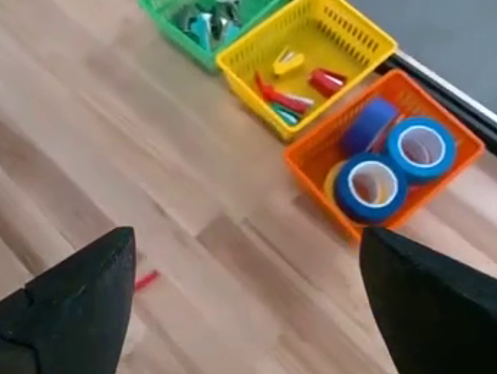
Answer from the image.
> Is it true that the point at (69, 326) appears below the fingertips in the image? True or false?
True.
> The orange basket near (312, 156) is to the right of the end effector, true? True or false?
true
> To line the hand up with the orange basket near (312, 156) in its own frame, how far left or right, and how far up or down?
3.5 inches to the right / 3.9 inches down.
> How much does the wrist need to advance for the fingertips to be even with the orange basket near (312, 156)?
13.4 inches.
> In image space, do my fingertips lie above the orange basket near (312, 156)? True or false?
False.
